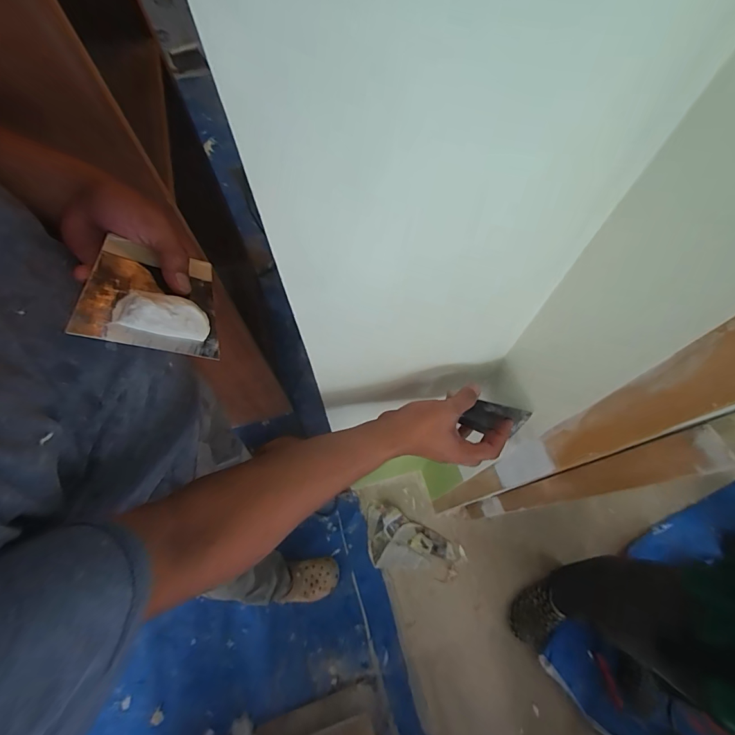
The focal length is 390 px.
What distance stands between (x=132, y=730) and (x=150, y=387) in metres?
1.24

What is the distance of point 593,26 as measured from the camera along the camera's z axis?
0.27 metres

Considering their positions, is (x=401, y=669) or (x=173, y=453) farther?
(x=401, y=669)

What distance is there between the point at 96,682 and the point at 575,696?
1273 millimetres

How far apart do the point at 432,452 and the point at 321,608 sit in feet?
3.13

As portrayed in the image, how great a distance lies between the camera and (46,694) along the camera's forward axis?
0.646ft

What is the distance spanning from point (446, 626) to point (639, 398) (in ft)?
3.68

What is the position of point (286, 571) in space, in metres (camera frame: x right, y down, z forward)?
(-0.234, 0.587, 1.110)

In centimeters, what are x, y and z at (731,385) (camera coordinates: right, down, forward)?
(21.1, 1.0, 22.4)

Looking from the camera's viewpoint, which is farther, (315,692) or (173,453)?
(315,692)

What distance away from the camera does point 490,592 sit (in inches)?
46.05

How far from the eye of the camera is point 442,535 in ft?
4.04

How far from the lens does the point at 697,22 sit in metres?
0.24

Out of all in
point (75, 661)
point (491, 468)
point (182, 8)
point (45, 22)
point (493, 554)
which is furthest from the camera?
point (182, 8)

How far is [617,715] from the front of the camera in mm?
1016

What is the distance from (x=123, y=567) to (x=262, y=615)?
1.10 m

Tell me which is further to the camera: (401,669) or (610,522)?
(610,522)

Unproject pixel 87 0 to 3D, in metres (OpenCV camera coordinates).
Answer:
(-0.458, -0.599, 0.631)

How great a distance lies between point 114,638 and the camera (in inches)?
9.48

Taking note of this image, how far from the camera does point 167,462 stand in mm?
435

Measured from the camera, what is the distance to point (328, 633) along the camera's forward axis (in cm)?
111.9

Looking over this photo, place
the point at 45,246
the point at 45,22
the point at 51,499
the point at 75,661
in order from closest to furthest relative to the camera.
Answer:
the point at 75,661 → the point at 51,499 → the point at 45,246 → the point at 45,22

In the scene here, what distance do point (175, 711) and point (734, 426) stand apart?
141.5cm
